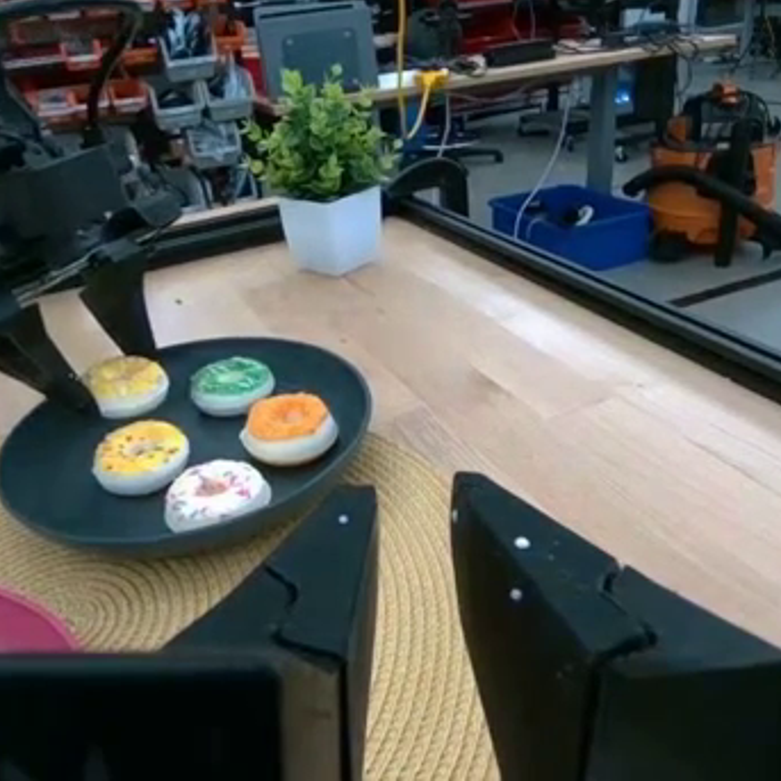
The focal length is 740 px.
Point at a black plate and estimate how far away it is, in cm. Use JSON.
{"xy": [48, 488], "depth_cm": 36.8}
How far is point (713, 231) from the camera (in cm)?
260.6
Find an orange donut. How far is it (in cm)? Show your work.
Position in the image: (285, 417)
Endpoints: (246, 421), (327, 411)
Size in pixels = √((327 - 246)² + (421 - 411)²) = 82 px
Actual size ≈ 4.3 cm
Distance = focal length · actual size / size in pixels = 740 · 4.3 / 82 = 38.8 cm
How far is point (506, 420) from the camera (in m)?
0.407
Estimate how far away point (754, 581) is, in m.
0.284
